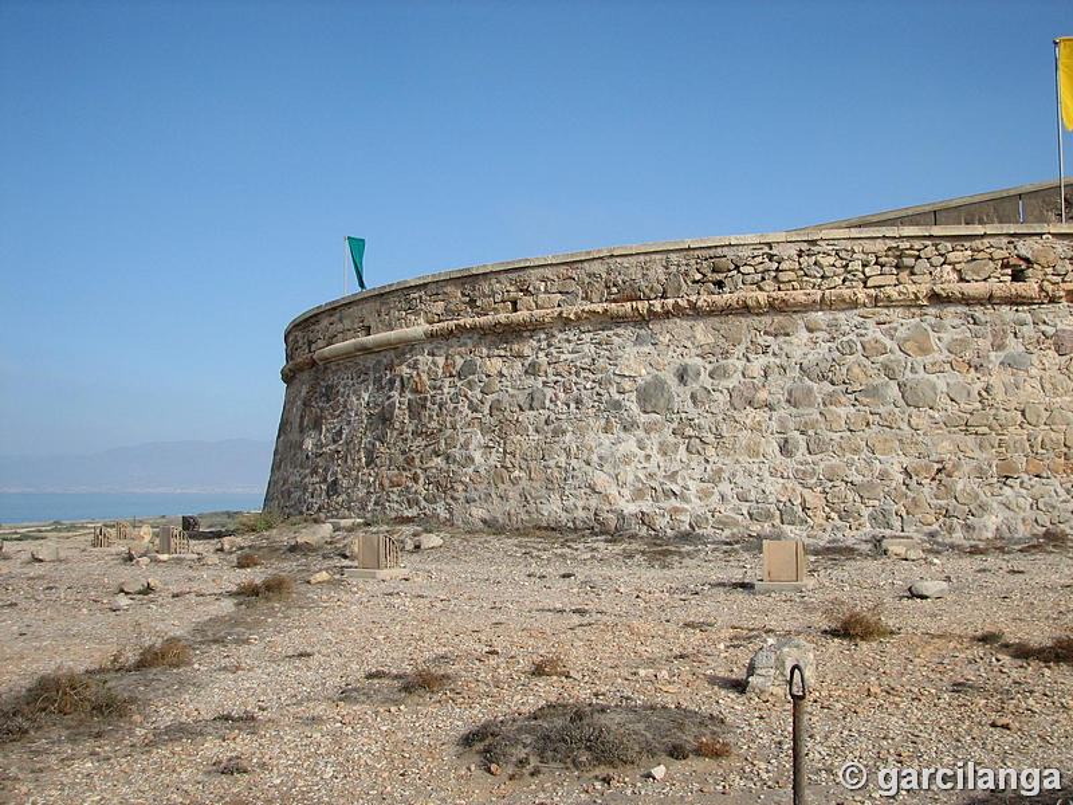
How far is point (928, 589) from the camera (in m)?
7.500
